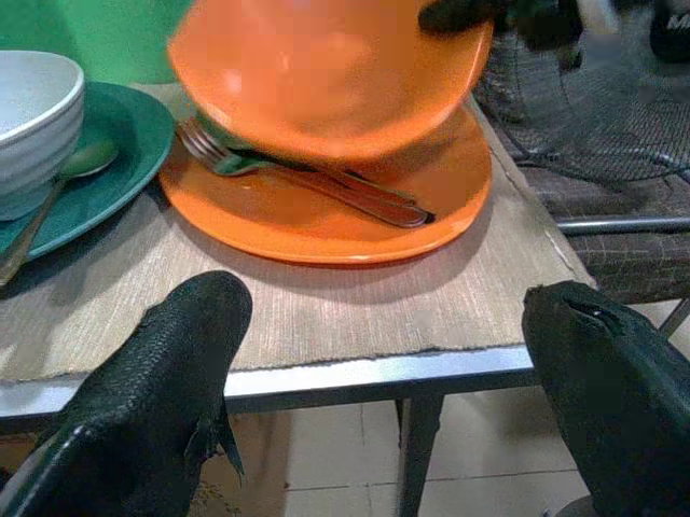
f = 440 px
Prompt: how far away is the point at x=47, y=296 from the camera in this shot
Response: 23.0 cm

Prompt: What's the depth to the point at x=159, y=376?
Response: 6.3 cm

Prompt: The point at x=171, y=262 or the point at x=543, y=337, which one's closer?
Response: the point at x=543, y=337

Prompt: The point at x=194, y=218 closer than the point at x=357, y=420?
Response: yes

